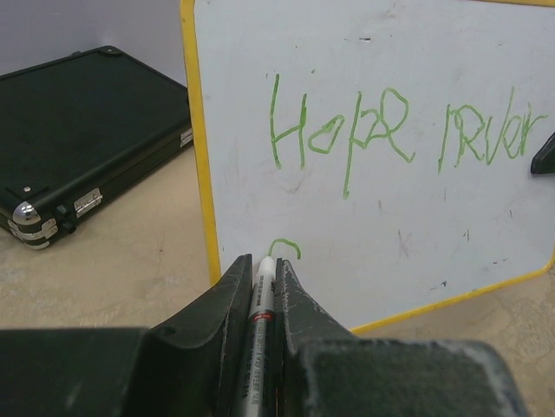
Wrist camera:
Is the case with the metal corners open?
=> No, it's closed.
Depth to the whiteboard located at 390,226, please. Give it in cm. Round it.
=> 22 cm.
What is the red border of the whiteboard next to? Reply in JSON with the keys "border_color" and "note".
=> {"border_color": "yellow", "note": "The board's border is yellow, not red; its left edge is next to a black case."}
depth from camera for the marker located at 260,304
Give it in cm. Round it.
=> 11 cm.
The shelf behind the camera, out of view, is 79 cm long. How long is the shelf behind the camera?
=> The shelf behind the camera is 79 cm long.
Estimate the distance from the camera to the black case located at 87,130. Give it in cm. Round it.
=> 39 cm.
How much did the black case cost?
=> The photo can't show what the case cost.
